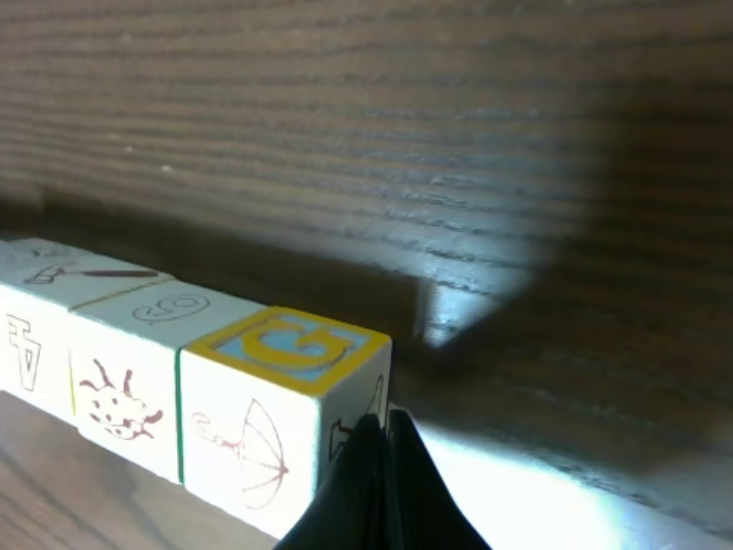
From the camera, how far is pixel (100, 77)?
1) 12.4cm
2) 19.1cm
1
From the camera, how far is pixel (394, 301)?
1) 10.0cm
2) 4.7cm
1
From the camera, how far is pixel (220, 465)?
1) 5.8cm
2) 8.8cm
2
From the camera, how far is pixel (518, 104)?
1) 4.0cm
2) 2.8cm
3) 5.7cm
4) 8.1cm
4
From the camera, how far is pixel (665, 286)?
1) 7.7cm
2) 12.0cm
1
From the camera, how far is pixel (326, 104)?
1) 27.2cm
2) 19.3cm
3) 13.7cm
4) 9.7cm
4
